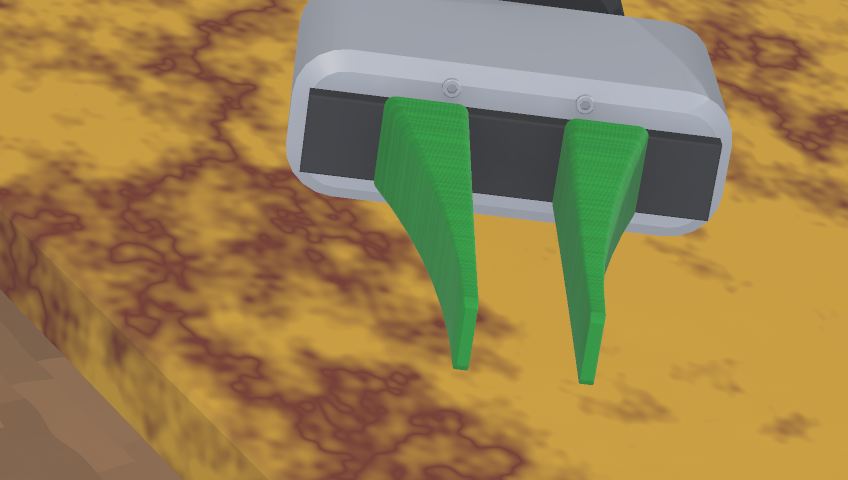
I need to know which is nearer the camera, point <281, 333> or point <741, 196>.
Point <281, 333>
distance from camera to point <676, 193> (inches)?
About 27.4 inches
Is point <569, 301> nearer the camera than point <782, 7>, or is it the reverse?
Point <569, 301>
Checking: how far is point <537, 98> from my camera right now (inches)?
About 27.2 inches
